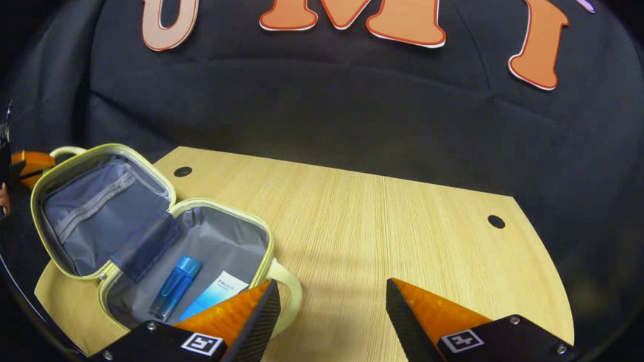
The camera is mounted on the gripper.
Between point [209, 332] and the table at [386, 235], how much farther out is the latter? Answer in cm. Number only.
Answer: 35.2
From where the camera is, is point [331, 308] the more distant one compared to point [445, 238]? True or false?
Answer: False.
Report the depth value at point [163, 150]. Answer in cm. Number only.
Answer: 67.2
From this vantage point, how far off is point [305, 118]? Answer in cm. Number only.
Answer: 52.0
